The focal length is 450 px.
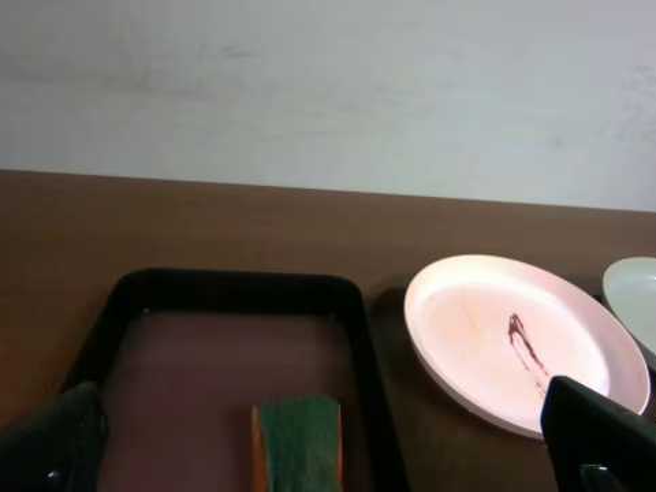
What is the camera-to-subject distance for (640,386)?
1.052ft

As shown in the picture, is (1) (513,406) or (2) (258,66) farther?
(2) (258,66)

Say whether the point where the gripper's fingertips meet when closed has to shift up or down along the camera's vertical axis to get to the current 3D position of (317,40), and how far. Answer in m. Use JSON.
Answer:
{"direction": "up", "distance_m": 0.281}

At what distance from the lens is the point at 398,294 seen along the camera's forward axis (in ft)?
1.395

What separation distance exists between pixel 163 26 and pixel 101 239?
258mm

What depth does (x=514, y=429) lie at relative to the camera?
28.5 cm

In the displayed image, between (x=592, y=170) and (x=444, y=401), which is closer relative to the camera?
(x=444, y=401)

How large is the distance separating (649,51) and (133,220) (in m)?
0.674

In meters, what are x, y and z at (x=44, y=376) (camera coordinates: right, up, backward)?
(-0.195, -0.090, -0.302)

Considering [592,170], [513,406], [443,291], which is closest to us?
[513,406]

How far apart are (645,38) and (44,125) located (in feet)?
2.535

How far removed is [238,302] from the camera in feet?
1.218

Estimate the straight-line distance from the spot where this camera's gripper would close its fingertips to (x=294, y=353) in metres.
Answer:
0.253

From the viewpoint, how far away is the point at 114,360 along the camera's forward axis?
318mm

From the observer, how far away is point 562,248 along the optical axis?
1.777 feet

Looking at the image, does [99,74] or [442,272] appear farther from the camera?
[99,74]

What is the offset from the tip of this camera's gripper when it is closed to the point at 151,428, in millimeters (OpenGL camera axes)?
(-109, -79, -179)

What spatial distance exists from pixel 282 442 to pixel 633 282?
1.301ft

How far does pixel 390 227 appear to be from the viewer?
1.787 ft

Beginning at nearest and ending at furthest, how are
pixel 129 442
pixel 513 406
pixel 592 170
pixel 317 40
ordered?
pixel 129 442 < pixel 513 406 < pixel 317 40 < pixel 592 170

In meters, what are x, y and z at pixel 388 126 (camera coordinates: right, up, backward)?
(0.081, 0.159, -0.590)

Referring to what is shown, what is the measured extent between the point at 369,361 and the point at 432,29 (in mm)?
419

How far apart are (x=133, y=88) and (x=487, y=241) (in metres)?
0.473

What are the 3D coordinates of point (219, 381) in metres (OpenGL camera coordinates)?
(-0.076, -0.096, -0.311)

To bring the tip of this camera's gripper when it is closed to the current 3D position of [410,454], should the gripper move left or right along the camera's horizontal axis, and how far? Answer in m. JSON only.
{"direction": "right", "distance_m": 0.052}

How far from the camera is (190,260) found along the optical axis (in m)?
0.441

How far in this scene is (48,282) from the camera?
390 mm
